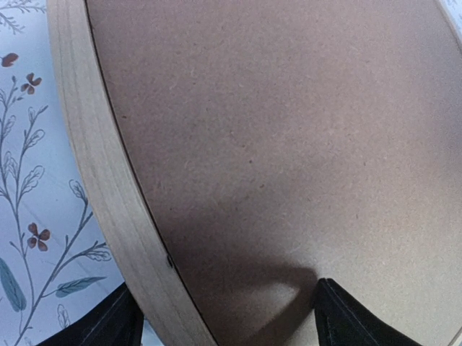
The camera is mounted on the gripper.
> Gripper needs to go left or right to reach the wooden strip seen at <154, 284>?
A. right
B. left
B
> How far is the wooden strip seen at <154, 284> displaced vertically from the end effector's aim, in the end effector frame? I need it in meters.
Up by 0.019 meters.
